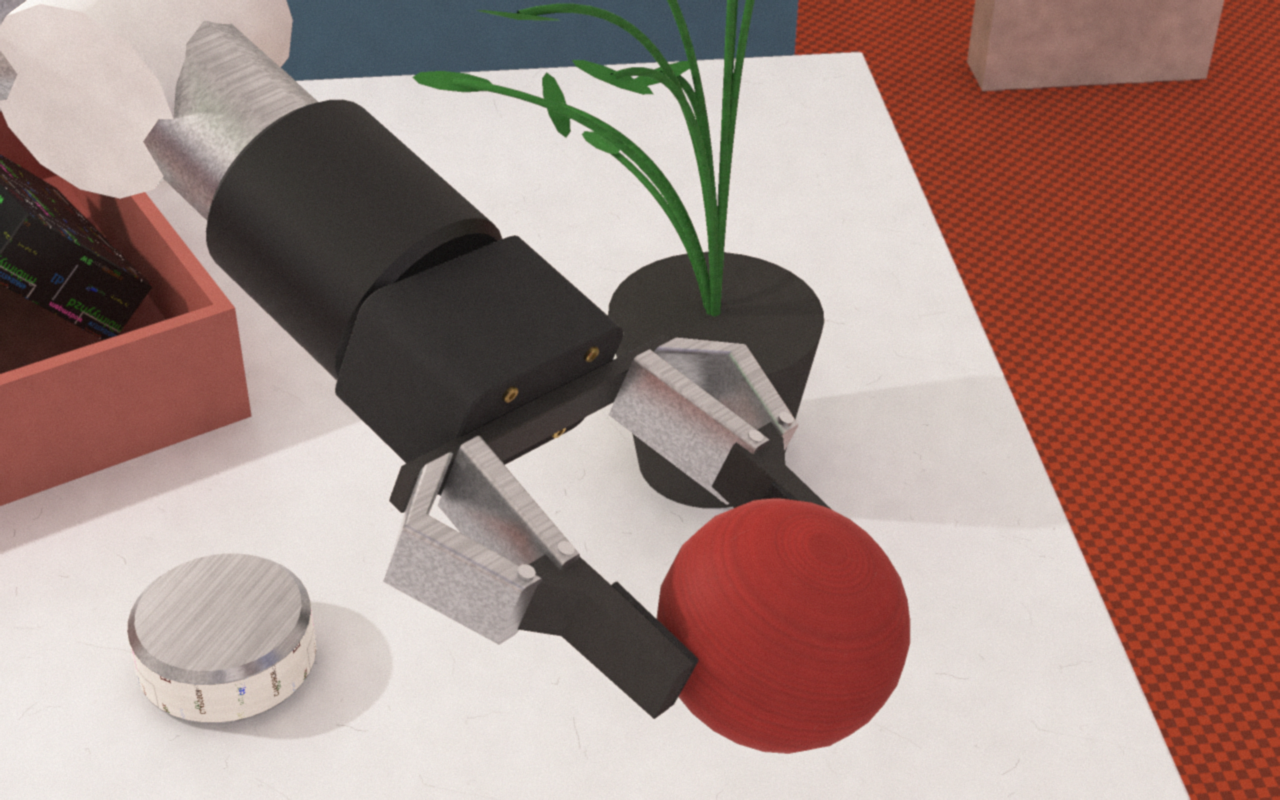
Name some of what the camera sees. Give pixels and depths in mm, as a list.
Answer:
- can (222, 638): 876 mm

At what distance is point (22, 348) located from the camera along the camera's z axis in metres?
1.10

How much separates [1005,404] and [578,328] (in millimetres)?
577

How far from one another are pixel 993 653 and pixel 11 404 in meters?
0.51

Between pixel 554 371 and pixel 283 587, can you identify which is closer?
pixel 554 371

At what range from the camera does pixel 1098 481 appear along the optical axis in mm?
2064

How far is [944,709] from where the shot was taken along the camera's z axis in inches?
35.20

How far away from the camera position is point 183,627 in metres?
0.88

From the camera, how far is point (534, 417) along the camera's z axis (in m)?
0.53

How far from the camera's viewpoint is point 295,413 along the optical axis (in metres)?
1.06

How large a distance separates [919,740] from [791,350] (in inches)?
7.91

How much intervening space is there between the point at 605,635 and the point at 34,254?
63.2cm

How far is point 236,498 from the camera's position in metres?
1.00

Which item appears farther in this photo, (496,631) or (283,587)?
(283,587)

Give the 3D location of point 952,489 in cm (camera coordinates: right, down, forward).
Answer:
(16.7, 4.8, 101.5)

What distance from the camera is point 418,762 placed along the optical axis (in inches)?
34.08

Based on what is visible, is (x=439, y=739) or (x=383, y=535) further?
(x=383, y=535)

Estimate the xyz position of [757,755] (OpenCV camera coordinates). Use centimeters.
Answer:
(5.4, 16.3, 87.1)
